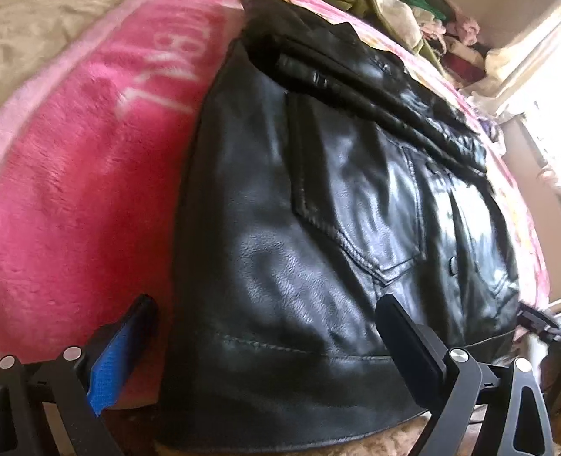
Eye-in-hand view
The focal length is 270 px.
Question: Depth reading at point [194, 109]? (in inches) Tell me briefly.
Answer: 6.2 inches, roughly.

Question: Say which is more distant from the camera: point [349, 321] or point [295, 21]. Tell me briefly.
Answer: The farther one is point [295, 21].

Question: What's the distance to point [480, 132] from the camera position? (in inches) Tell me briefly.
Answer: 26.8 inches, roughly.

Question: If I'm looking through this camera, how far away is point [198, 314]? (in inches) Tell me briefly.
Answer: 3.5 inches or so.

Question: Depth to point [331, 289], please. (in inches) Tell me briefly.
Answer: Its depth is about 5.0 inches.

